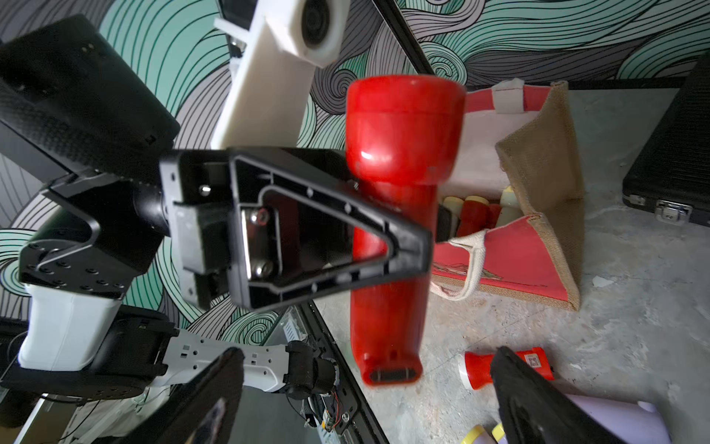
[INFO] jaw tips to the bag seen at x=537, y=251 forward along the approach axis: 164 mm
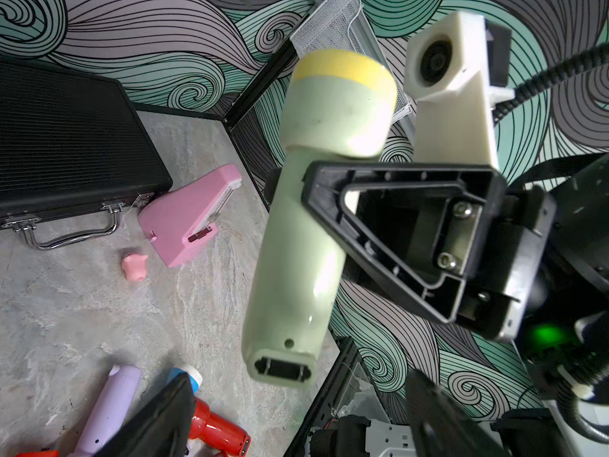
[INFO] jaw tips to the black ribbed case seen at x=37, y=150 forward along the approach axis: 279 mm
